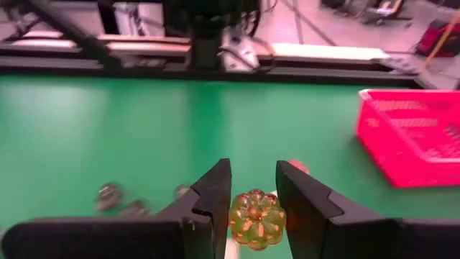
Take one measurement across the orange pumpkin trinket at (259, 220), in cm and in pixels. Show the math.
Real size ≈ 1.9 cm
Edge pixels: (230, 220), (285, 220)
Size in pixels = 285 − 230 = 55 px
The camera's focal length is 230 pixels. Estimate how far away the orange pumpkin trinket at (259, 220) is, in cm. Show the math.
Distance from the camera = focal length × real size ÷ size in pixels = 230 × 1.9 ÷ 55 = 7.9 cm
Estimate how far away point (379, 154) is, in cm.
25.9
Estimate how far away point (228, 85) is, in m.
0.369
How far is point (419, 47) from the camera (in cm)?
290.8
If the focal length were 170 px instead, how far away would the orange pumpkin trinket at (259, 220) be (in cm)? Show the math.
Distance from the camera = focal length × real size ÷ size in pixels = 170 × 1.9 ÷ 55 = 5.9 cm
